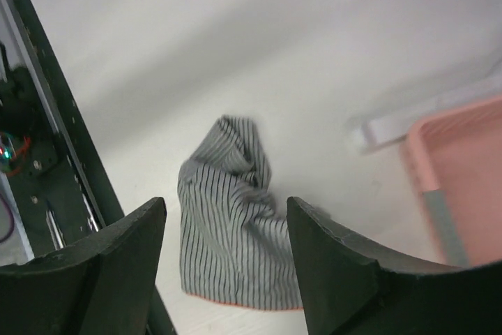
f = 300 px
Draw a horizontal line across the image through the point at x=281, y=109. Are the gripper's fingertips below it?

yes

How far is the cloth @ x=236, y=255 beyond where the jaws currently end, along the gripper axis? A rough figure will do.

5 cm

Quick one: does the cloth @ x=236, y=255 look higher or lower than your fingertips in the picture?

lower

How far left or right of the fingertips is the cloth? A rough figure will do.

right: 1 cm

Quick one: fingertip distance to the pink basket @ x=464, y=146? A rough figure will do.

32 cm

